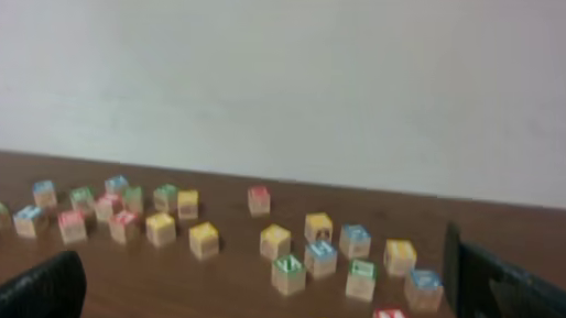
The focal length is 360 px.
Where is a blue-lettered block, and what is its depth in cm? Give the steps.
Position in the image: (320, 253)
Edges: (320, 240), (320, 276)
Apparent size = 276 - 240 = 36 px
Actual size: about 4.4 cm
Distance = focal length * actual size / apparent size = 360 * 4.4 / 36 = 44.0 cm
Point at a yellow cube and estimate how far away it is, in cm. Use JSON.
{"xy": [318, 221], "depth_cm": 50.3}
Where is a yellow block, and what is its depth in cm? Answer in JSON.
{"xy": [274, 233], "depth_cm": 47.2}
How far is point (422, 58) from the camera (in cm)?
56.1
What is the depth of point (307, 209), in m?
0.586
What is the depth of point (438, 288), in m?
0.390
